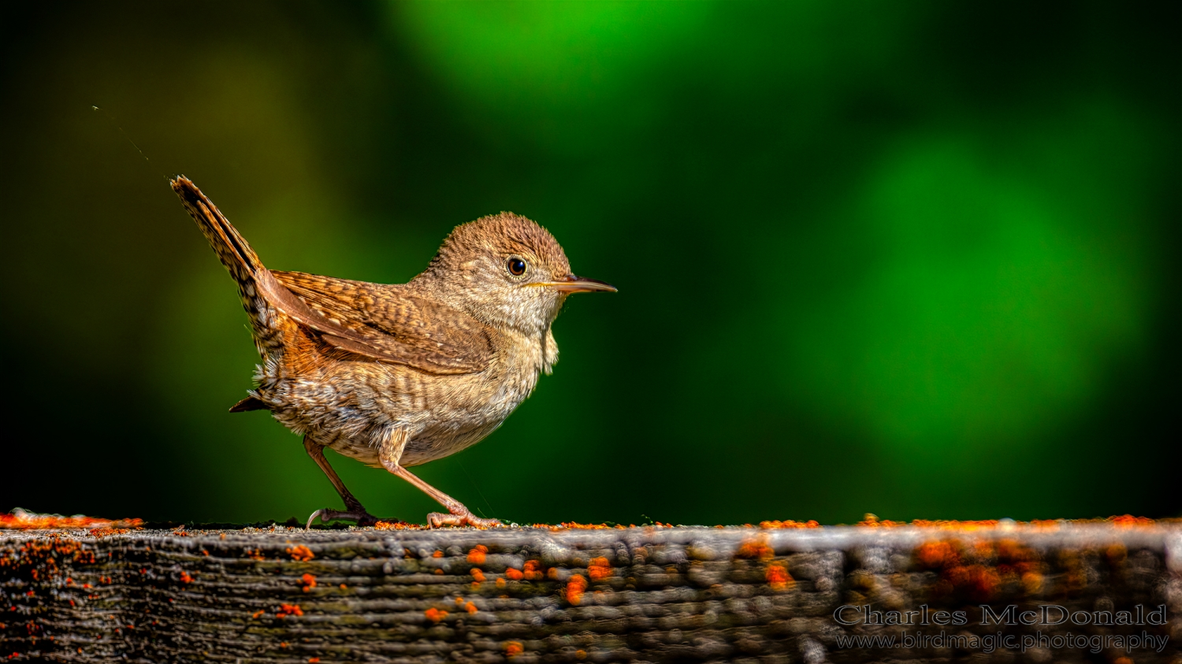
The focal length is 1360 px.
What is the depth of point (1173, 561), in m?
0.152
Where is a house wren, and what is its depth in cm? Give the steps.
Position in the image: (402, 346)
Edge pixels: (264, 357), (615, 290)
Apparent size = sqrt((615 - 264)^2 + (357 - 290)^2) = 357 px
Real size ≈ 7.2 cm
Distance = focal length * real size / apparent size = 1360 * 7.2 / 357 = 27.4 cm
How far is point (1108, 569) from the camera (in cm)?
15.3
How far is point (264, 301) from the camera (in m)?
0.265
